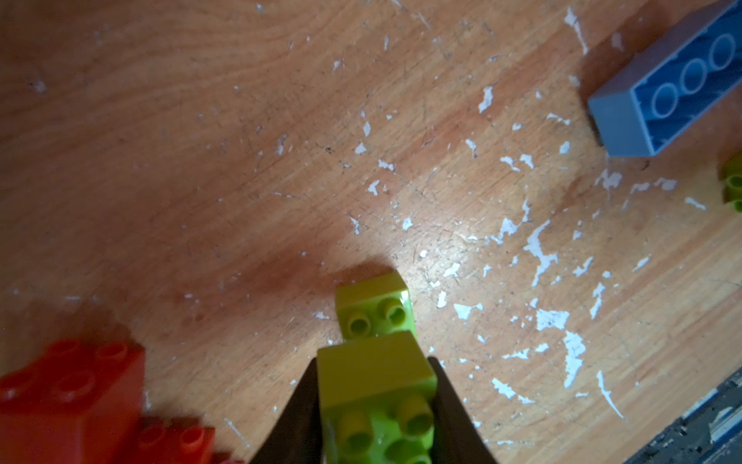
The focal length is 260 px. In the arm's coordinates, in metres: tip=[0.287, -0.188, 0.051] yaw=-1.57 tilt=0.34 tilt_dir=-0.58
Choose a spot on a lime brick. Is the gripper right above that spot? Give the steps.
Lime brick: at (382, 414)
Going straight down, the gripper lands at: (375, 371)
Gap right in the picture: about -0.003 m
Gap up in the picture: about 0.009 m (as if seen from straight overhead; perspective puts the point's pixel below the landing spot)
Picture right, in the arm's axes = (cos(yaw), sin(yaw)) = (cos(-1.57), sin(-1.57)) = (0.001, -1.000)
Picture up, in the arm's axes = (-sin(yaw), cos(yaw)) = (1.000, 0.001)
Move = gap right * picture right + gap up * picture up = -0.003 * (0.001, -1.000) + 0.009 * (1.000, 0.001) = (0.009, 0.003) m
Goal = tip + move = (0.287, -0.188) + (0.009, 0.003) = (0.296, -0.185) m
Length of the move = sqrt(0.009^2 + 0.003^2) = 0.009 m
Lined up (within 0.02 m)? 0.009 < 0.02, so yes
